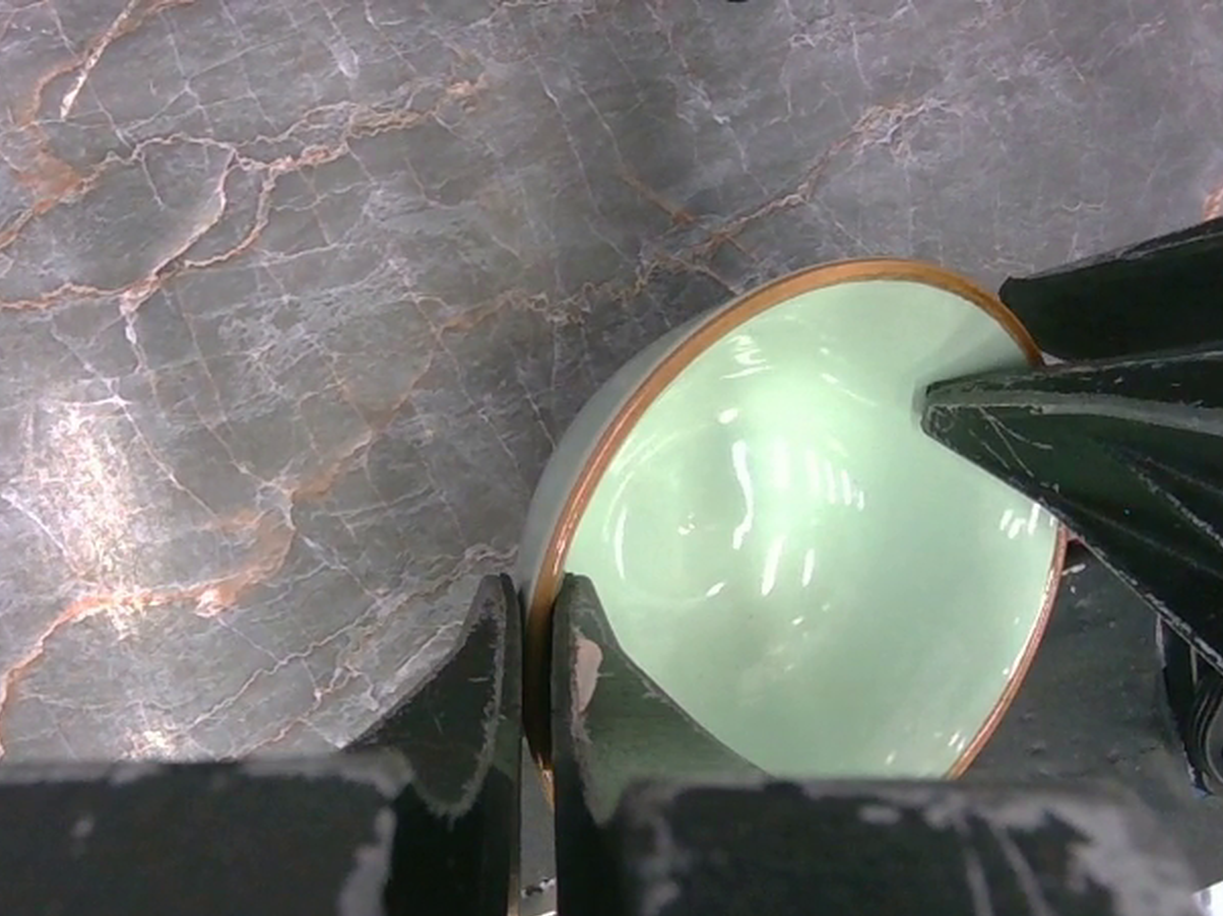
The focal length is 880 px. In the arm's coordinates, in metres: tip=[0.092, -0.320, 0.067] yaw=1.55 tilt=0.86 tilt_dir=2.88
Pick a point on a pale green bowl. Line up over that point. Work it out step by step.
Pale green bowl: pixel (821, 569)
Where the gripper would land: (476, 556)
Error right in the image ≈ 0.068 m
Error up in the image ≈ -0.001 m
Image right, in the arm's axes = (cos(yaw), sin(yaw)) = (cos(1.55), sin(1.55)) = (0.021, 1.000)
Image up, in the arm's axes = (-sin(yaw), cos(yaw)) = (-1.000, 0.021)
Move = error right × image right + error up × image up = 0.068 × (0.021, 1.000) + (-0.001) × (-1.000, 0.021) = (0.002, 0.068) m
Target = tip + move = (0.092, -0.320) + (0.002, 0.068) = (0.094, -0.252) m
Distance to move = √(0.002² + 0.068²) = 0.068 m
Lined up already (within 0.02 m)? 0.068 ≥ 0.02, so no
